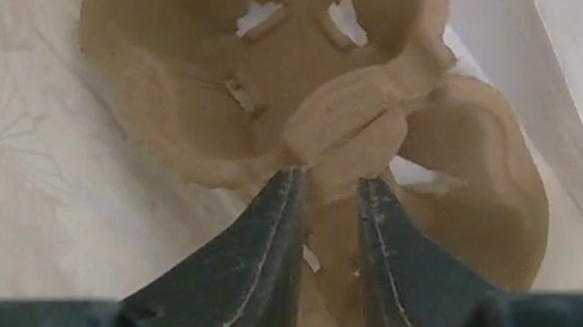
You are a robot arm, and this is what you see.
Depth-wise, along the approach, the brown pulp cup carrier lies in front of the fingers by 8.4 cm.
For the fingers to line up with the brown pulp cup carrier, the hand should shift 3.8 cm to the left.
